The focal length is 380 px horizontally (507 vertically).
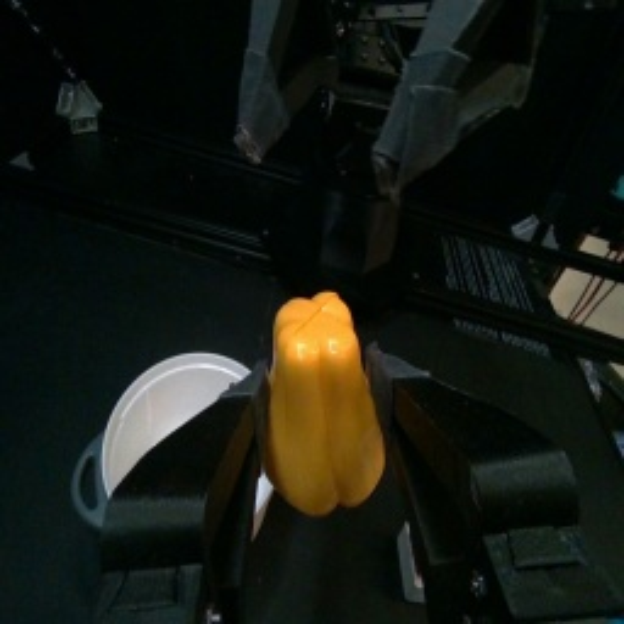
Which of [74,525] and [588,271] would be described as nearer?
[74,525]

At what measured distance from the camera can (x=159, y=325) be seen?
40.2 centimetres

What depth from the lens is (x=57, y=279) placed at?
1.363 feet

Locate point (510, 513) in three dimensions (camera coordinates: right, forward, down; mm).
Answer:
(37, 71, 28)

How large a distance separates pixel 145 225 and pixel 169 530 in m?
0.472

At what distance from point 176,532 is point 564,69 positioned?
67.5 cm

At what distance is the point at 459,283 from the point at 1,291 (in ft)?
1.811

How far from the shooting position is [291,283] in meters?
0.466

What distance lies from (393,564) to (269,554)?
97 millimetres

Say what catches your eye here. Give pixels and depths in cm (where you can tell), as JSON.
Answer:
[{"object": "pot", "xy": [159, 410], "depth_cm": 27.8}, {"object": "squash", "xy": [322, 403]}]

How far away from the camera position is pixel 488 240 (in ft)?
2.051

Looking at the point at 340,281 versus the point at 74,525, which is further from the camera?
the point at 340,281

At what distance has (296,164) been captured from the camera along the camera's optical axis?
2.155 feet

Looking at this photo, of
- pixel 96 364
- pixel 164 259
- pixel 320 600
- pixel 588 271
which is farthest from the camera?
pixel 588 271

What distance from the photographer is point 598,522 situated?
35.8 cm

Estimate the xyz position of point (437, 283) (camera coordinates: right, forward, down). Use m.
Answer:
(0.173, 0.533, -0.032)

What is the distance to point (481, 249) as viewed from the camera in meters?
0.609

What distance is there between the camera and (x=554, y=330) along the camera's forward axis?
500 millimetres
